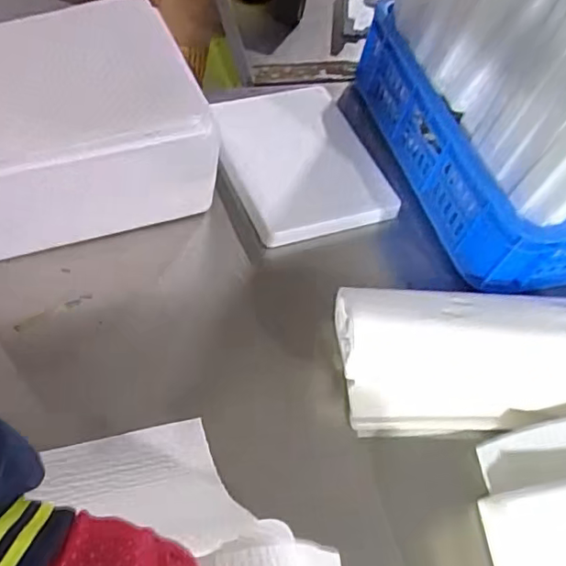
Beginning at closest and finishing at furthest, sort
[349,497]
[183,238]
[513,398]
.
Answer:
[349,497] < [513,398] < [183,238]

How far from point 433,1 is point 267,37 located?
36.5 centimetres

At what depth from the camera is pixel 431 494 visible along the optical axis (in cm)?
55.1

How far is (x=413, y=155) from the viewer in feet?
2.59

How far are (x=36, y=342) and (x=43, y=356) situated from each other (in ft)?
0.06

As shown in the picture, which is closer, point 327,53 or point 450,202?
point 450,202

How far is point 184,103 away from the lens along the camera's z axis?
27.70 inches

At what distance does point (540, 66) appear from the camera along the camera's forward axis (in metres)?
0.61

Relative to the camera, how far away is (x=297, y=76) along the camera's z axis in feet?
2.94

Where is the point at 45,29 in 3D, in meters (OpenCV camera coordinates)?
(-0.268, -0.282, 0.640)

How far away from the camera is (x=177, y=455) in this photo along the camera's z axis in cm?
50.3

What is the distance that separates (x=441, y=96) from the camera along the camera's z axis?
2.562ft

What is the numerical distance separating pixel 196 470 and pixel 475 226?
399mm

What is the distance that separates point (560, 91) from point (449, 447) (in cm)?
33.8

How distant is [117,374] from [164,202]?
0.20 metres

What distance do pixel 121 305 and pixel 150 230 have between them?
104 millimetres

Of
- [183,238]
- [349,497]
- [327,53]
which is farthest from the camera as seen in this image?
[327,53]

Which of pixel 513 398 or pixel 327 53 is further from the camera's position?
pixel 327 53

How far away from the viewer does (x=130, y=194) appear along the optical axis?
589 mm

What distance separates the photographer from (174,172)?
58.4cm

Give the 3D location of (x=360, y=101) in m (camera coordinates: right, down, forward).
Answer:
(0.100, -0.250, 0.864)

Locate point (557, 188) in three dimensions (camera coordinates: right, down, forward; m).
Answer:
(0.248, -0.083, 0.594)

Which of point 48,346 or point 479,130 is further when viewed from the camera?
point 479,130
